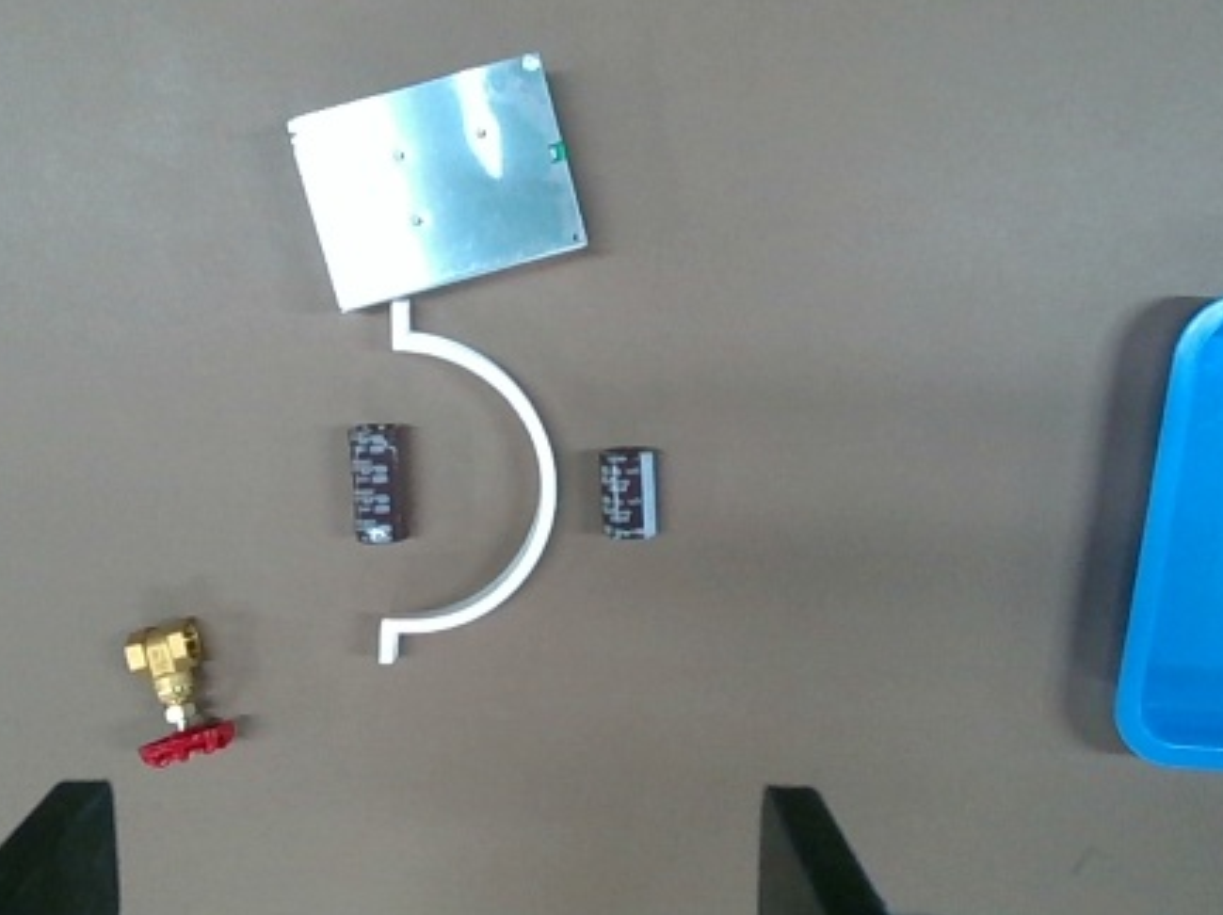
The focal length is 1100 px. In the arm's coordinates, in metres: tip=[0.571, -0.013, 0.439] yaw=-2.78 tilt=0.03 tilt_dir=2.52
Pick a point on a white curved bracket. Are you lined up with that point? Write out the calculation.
White curved bracket: pixel (413, 343)
Where the gripper would land: (477, 457)
Offset right in the image ≈ -0.031 m
Offset up in the image ≈ 0.064 m
Image right, in the arm's axes = (cos(yaw), sin(yaw)) = (cos(-2.78), sin(-2.78)) = (-0.935, -0.354)
Image up, in the arm's axes = (-sin(yaw), cos(yaw)) = (0.354, -0.935)
Move = offset right × image right + offset up × image up = -0.031 × (-0.935, -0.354) + 0.064 × (0.354, -0.935) = (0.052, -0.049) m
New position = tip + move = (0.571, -0.013) + (0.052, -0.049) = (0.623, -0.062) m
Length of the move = √(0.052² + (-0.049)²) = 0.071 m
Lined up (within 0.02 m)? 0.071 ≥ 0.02, so no
